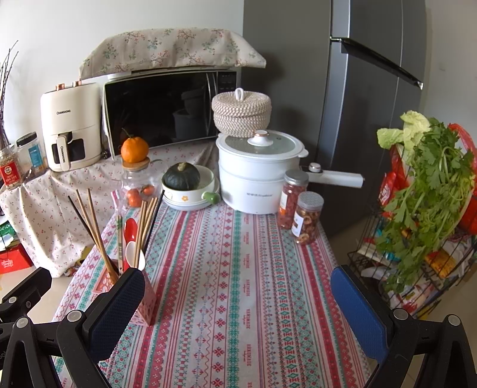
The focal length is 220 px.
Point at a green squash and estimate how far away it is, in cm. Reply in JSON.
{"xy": [182, 177], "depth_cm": 57.3}
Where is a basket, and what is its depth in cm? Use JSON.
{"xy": [241, 112], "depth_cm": 52.8}
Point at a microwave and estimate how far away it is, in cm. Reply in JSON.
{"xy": [163, 106], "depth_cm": 63.3}
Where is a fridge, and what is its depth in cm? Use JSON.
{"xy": [343, 72], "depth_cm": 51.7}
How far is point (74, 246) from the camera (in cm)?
62.1
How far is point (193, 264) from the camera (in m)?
0.454
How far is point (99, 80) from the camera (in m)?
0.599
